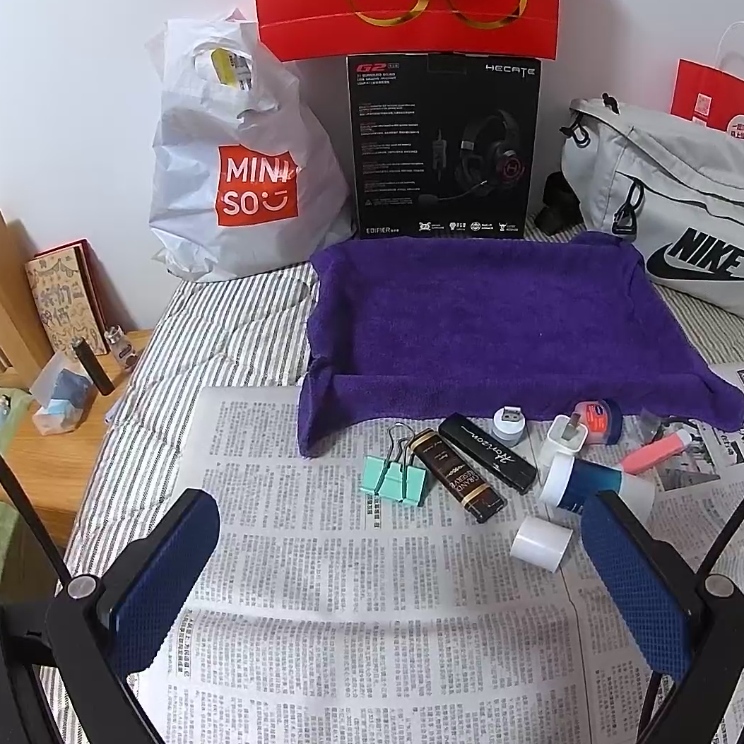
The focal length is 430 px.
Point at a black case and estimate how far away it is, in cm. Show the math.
Location: (488, 451)
Edge pixels: (442, 421), (534, 484)
Apparent size = √((534 − 442)² + (484 − 421)²) = 112 px
Physical size ≈ 8.1 cm
Depth = focal length × physical size / apparent size = 430 × 8.1 / 112 = 31.1 cm
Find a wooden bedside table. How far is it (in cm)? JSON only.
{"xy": [51, 444], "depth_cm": 51.8}
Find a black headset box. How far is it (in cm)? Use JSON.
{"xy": [444, 148], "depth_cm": 44.0}
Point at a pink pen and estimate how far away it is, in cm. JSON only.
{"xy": [656, 453], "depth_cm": 28.4}
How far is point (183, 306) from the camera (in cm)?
45.3
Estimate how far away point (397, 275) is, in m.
0.453
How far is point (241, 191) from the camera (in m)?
0.388
